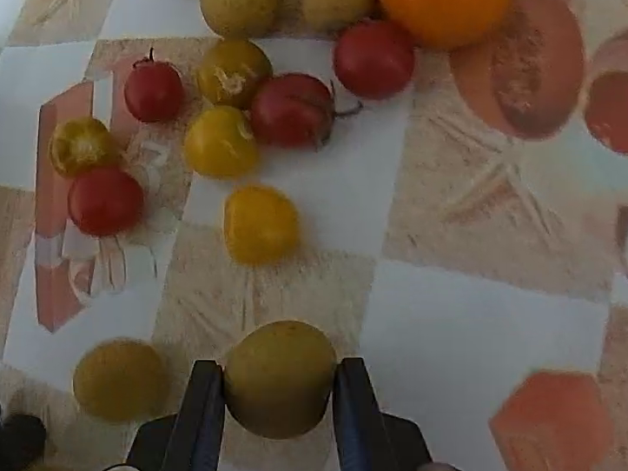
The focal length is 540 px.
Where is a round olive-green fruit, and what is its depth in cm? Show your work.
Position in the image: (279, 378)
Endpoints: (261, 436), (291, 320)
Size in pixels = √((291 − 261)² + (436 − 320)²) = 120 px
Physical size ≈ 2.7 cm
Depth = focal length × physical size / size in pixels = 540 × 2.7 / 120 = 12.2 cm
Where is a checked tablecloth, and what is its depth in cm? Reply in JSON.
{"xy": [591, 345], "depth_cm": 11.8}
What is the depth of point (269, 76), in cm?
15.4
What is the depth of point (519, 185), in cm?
13.3
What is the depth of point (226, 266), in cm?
15.8
